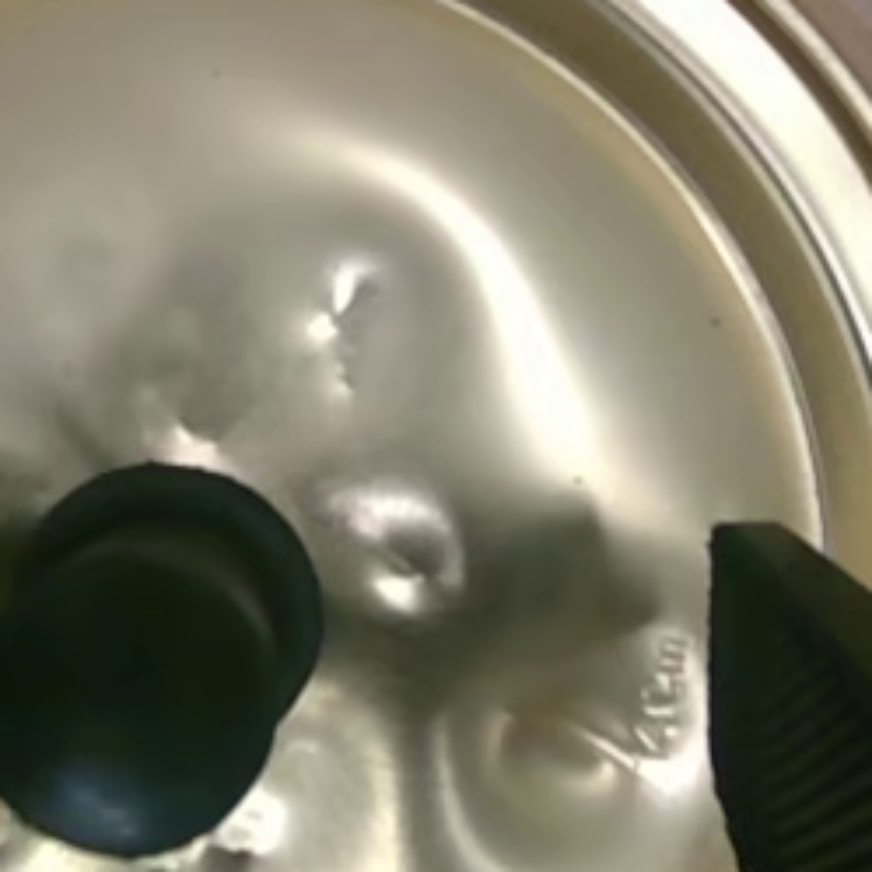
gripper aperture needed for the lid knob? around 2.3 cm
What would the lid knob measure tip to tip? around 3.3 cm
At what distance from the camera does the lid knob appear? around 10.0 cm
